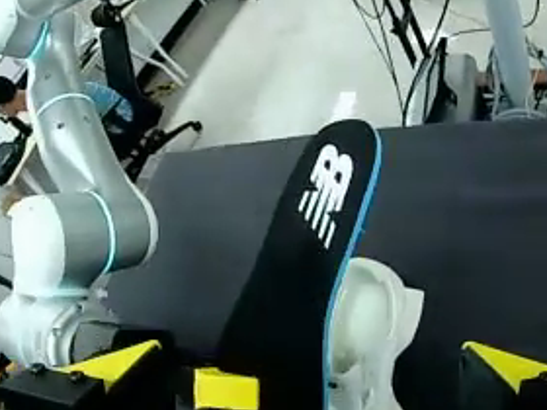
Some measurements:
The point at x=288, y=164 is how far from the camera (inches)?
About 30.7 in from the camera.
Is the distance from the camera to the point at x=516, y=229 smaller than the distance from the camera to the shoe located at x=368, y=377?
No.
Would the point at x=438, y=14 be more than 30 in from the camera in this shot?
Yes.
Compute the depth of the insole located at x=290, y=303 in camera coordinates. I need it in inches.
That's 9.3 in.
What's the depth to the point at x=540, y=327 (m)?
About 0.394 m from the camera.
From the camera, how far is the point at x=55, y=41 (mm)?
The camera is 542 mm from the point at x=55, y=41.
